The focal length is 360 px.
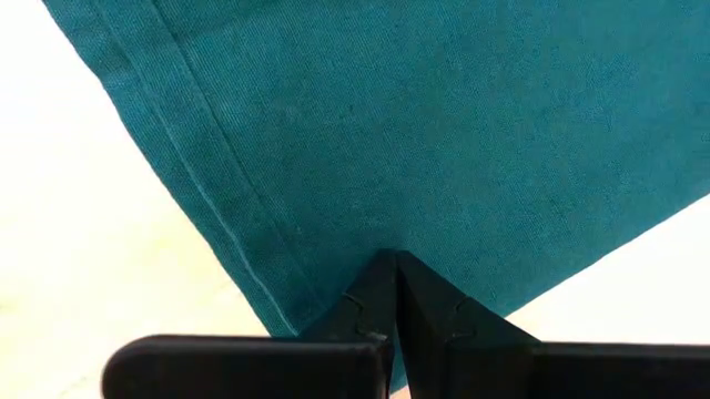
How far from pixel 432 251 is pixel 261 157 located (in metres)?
0.059

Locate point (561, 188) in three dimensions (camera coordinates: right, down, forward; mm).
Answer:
(67, -5, 118)

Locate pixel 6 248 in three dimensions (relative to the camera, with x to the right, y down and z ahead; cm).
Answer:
(-9.0, 1.2, 9.1)

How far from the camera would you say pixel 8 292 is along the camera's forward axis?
0.304ft

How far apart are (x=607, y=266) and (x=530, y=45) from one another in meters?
0.082

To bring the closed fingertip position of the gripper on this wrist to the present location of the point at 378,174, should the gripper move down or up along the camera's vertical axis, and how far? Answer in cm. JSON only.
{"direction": "up", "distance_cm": 2.7}

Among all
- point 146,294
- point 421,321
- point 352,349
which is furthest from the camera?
point 146,294

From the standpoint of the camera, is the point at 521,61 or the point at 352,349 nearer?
the point at 352,349

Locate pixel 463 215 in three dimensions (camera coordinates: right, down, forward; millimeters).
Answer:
(33, 4, 113)

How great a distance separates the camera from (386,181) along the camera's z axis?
0.106m

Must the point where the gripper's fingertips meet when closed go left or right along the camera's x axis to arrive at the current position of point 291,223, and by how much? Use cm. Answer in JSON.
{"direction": "left", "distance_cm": 2.9}

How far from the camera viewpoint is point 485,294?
0.392 ft

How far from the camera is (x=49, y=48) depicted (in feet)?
0.282

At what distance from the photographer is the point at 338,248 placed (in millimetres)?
106

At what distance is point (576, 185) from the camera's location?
0.119m

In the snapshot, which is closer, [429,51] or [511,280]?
[429,51]

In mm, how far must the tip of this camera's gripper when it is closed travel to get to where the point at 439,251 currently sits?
17

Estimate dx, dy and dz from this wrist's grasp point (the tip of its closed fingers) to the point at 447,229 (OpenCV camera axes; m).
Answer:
(0.018, -0.011, 0.003)

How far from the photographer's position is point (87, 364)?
99 millimetres

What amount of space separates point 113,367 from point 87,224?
7.4 centimetres

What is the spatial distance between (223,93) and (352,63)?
3.4 cm

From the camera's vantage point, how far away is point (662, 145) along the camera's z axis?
122mm

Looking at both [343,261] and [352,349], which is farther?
[343,261]

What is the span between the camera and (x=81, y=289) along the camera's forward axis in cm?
9.6

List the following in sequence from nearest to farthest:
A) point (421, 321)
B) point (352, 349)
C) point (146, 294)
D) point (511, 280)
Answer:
1. point (352, 349)
2. point (421, 321)
3. point (146, 294)
4. point (511, 280)
